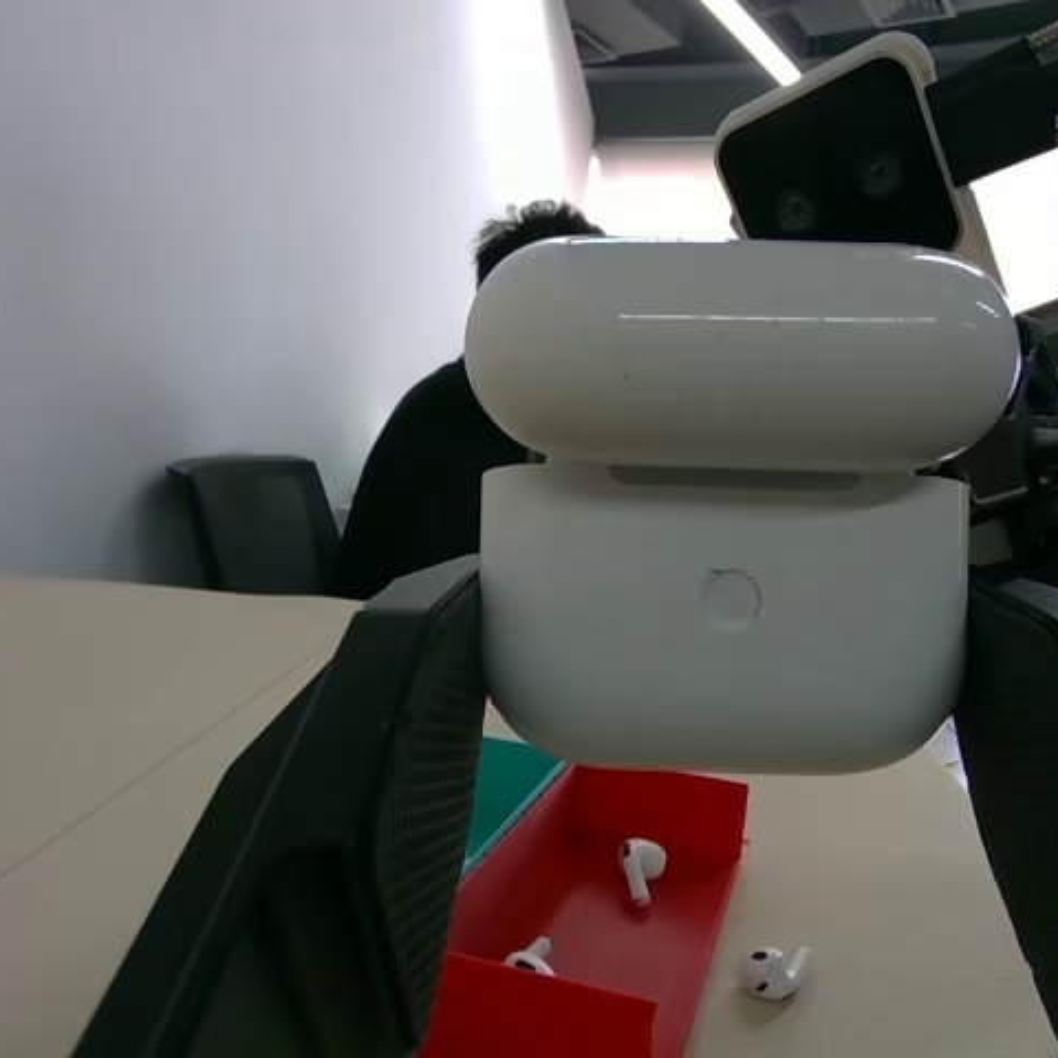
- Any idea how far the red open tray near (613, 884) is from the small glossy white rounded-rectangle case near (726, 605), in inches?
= 11.4
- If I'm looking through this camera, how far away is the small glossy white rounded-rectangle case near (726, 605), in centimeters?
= 8.7
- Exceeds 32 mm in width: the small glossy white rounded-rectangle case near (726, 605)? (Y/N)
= Y
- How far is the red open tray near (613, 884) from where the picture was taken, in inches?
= 13.6
